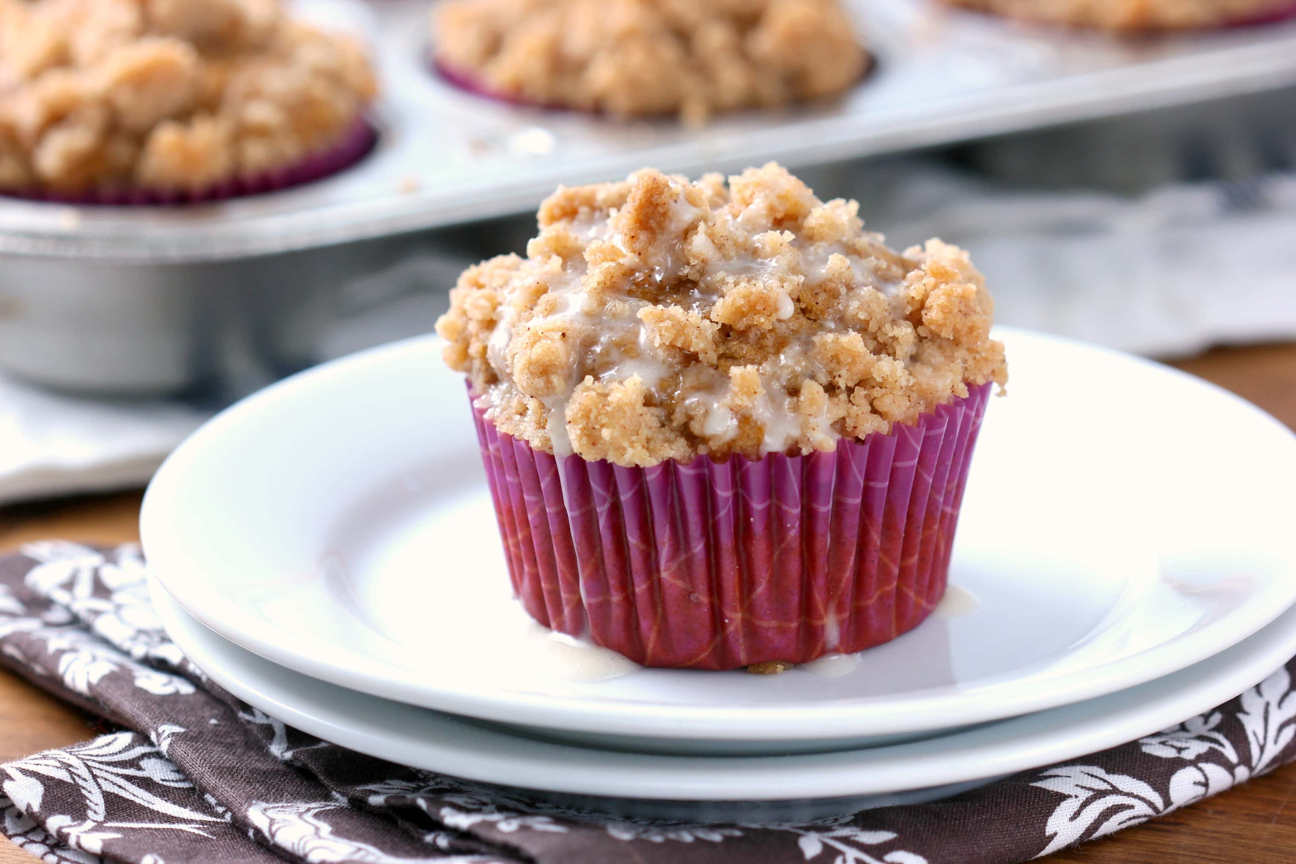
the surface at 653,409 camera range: 27.6 cm
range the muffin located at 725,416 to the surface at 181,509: 7.9 cm
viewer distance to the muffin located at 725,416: 27.5 cm
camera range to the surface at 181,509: 29.9 cm
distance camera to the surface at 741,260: 28.6 cm
